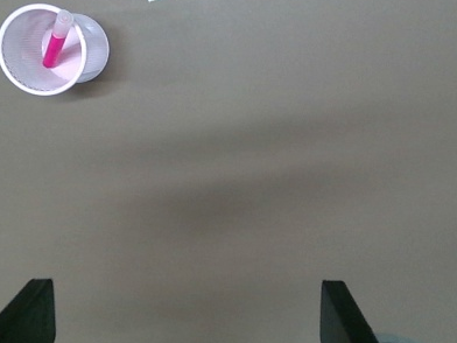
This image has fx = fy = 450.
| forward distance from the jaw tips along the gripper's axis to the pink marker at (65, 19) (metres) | 0.28 |
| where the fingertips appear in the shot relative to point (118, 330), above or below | above |
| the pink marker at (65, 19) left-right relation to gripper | left |
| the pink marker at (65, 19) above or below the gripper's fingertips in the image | above |
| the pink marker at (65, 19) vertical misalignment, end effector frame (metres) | up by 0.13 |
